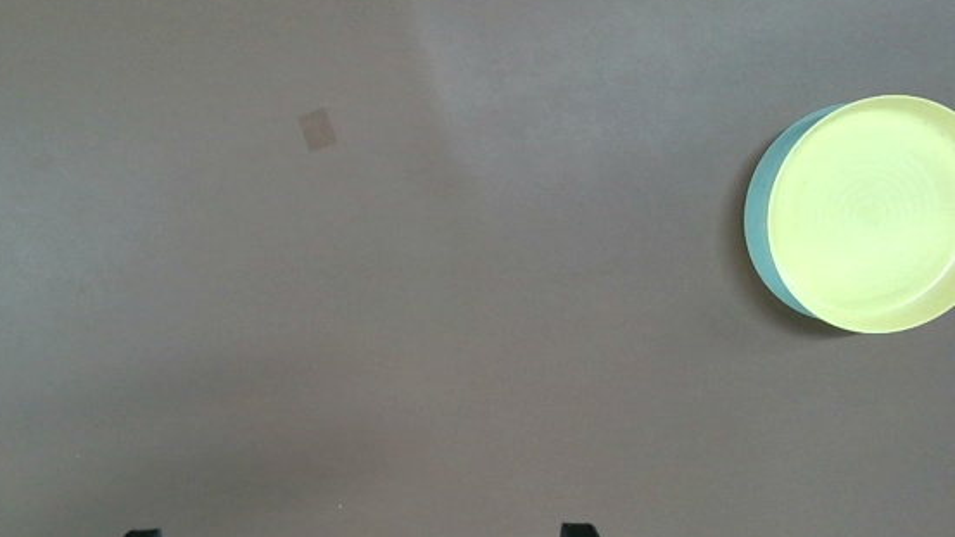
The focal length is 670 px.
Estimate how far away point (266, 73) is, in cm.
53.7
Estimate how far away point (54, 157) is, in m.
0.54
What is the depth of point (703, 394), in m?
0.57
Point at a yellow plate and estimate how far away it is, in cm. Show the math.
Location: (860, 208)
Endpoints: (860, 101), (860, 330)
Size in the image = 330 - 101 = 229 px
Physical size ≈ 18.5 cm
Depth = focal length · physical size / size in the image = 670 · 18.5 / 229 = 54.1 cm
